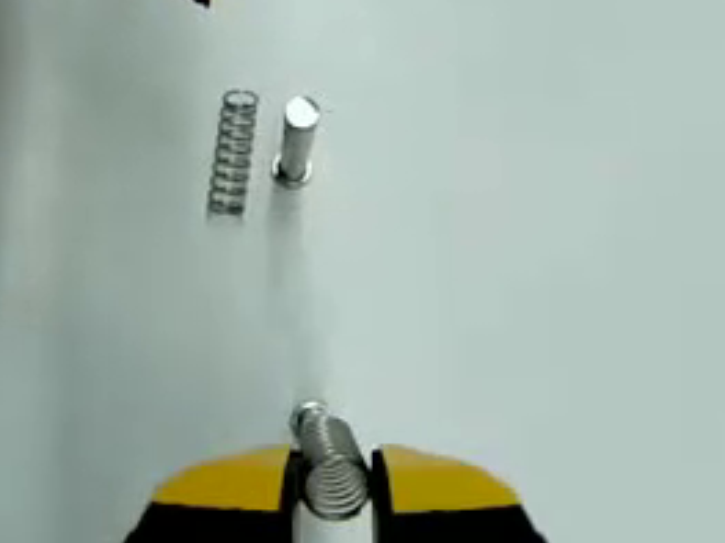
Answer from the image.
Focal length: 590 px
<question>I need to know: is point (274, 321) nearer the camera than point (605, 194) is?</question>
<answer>Yes.</answer>
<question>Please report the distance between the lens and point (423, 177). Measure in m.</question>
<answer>0.253</answer>
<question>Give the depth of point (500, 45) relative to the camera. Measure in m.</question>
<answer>0.274</answer>
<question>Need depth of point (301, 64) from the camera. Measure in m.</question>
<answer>0.253</answer>
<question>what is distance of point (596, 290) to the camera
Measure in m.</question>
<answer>0.259</answer>
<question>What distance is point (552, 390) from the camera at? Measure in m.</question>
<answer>0.247</answer>
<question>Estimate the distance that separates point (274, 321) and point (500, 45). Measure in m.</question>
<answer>0.176</answer>
